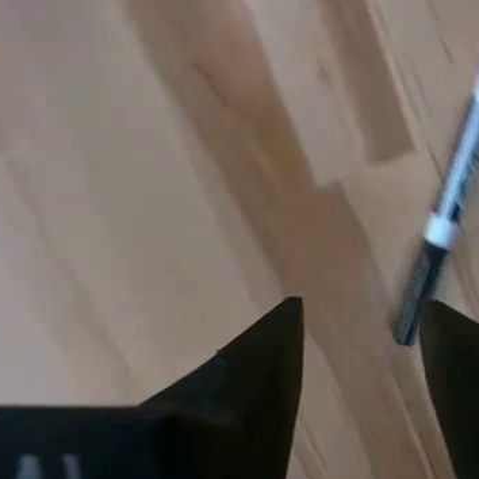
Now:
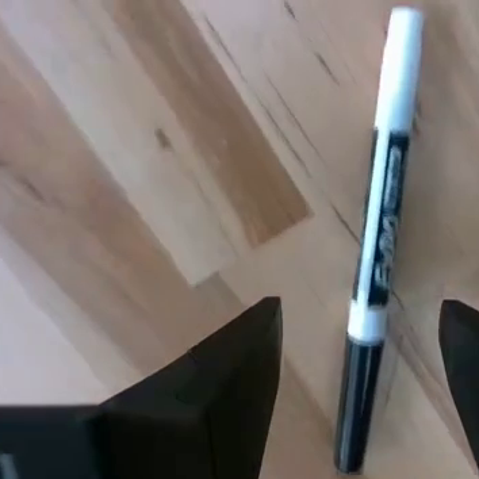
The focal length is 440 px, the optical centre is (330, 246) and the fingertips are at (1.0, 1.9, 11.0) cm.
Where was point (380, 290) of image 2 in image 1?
[457, 208]
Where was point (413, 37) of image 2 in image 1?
out of view
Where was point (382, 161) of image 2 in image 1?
[476, 120]
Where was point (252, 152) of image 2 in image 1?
[383, 96]
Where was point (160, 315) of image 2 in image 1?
[291, 208]
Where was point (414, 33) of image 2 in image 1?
out of view
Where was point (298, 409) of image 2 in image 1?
[373, 296]
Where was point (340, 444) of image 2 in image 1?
[399, 325]
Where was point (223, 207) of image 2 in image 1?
[355, 133]
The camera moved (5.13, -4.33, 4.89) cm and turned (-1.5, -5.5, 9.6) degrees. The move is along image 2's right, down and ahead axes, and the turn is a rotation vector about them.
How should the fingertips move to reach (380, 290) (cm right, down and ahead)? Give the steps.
In image 1: (457, 208)
Lens distortion: small
Corrected for the turn = (457, 208) rotated by (1.5, 5.5, -9.6) degrees = (495, 170)
Shift in y = 170 − 290 = -120 px
Pixels from centre = 170 − 246 = -76 px
Depth = (focal length × move down − pixels from centre × move ahead) ÷ shift = (440 × (-4.33) − (-76) × 4.89) ÷ (-120) = (-1905.2 − (-371.64)) ÷ (-120) = -1533.56 ÷ (-120) = 12.8 cm
Right of the camera = (x − centre x) × depth ÷ focal length = (380 − 330) × 12.8 ÷ 440 = 1.5 cm
Down from the camera = (y − centre y) × depth ÷ focal length = (290 − 246) × 12.8 ÷ 440 = 1.3 cm
Offset = (right, down, depth) − fingertips = (1.5, 1.3, 12.8) − (1.0, 1.9, 11.0) = (0.5, -0.6, 1.8) cm
Between the fingers? no
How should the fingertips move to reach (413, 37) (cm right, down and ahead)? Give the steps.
In image 1: out of view, so can't triangulate
Depth by eye ≈ 11.6 cm
Right of the camera = (x − centre x) × depth ÷ focal length = (413 − 330) × 11.6 ÷ 440 = 2.2 cm
Down from the camera = (y − centre y) × depth ÷ focal length = (37 − 246) × 11.6 ÷ 440 = -5.5 cm
Offset = (right, down, depth) − fingertips = (2.2, -5.5, 11.6) − (1.0, 1.9, 11.0) = (1.2, -7.4, 0.6) cm
Between the fingers? no
